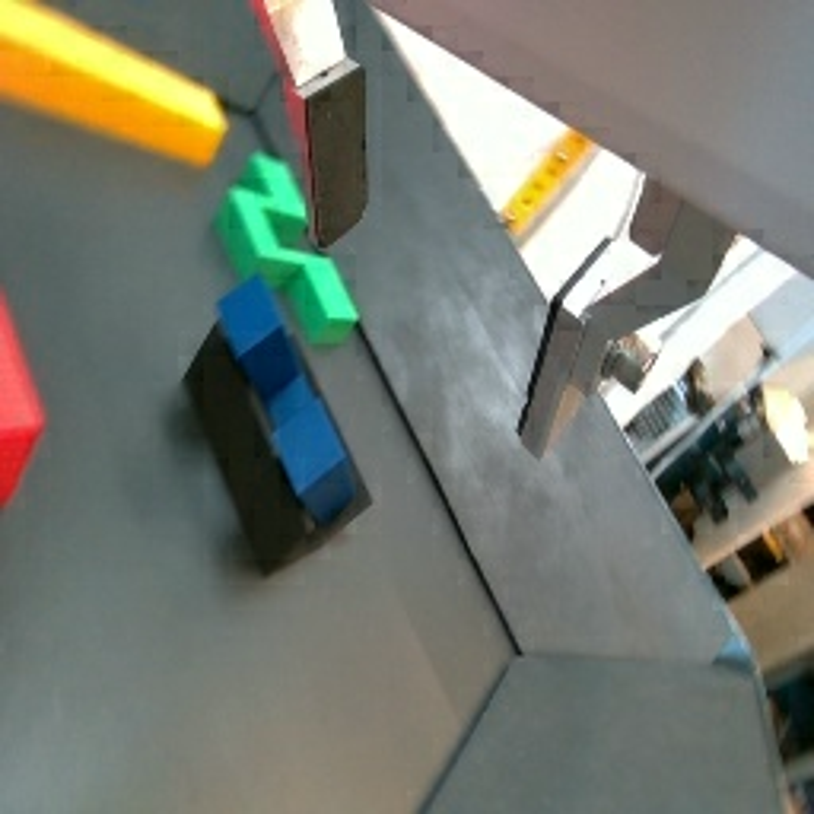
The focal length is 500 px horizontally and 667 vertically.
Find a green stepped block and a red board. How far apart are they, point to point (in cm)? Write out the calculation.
Green stepped block: pixel (325, 313), depth ≈ 45.9 cm
Red board: pixel (20, 408), depth ≈ 20.1 cm
Difference in the image plane ≈ 11.0 cm
Depth difference = 45.9 − 20.1 = 25.8 cm
Straight-line distance = √(difference in the image plane² + depth difference²) = √(11.0² + 25.8²) = 28.0 cm
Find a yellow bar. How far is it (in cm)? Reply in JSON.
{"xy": [52, 65], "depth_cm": 34.6}
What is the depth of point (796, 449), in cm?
368.0
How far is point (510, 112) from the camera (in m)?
0.660
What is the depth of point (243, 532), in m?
0.319
